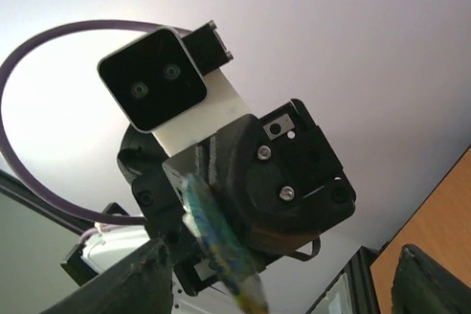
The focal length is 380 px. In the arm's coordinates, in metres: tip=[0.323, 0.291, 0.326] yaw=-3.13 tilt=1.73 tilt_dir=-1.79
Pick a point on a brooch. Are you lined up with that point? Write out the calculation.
Brooch: pixel (217, 235)
Going straight down, the gripper lands: below the picture
Offset right in the picture ≈ -0.010 m
Offset up in the picture ≈ 0.009 m
Picture right, in the arm's axes = (cos(yaw), sin(yaw)) = (cos(-3.13), sin(-3.13)) = (-1.000, -0.012)
Picture up, in the arm's axes = (-sin(yaw), cos(yaw)) = (0.012, -1.000)
Move = offset right · picture right + offset up · picture up = -0.010 · (-1.000, -0.012) + 0.009 · (0.012, -1.000) = (0.010, -0.009) m
New position = tip + move = (0.323, 0.291) + (0.010, -0.009) = (0.333, 0.282) m
Length of the move = √(0.010² + (-0.009)²) = 0.013 m
Lined up (within 0.02 m)? 0.013 < 0.02, so yes
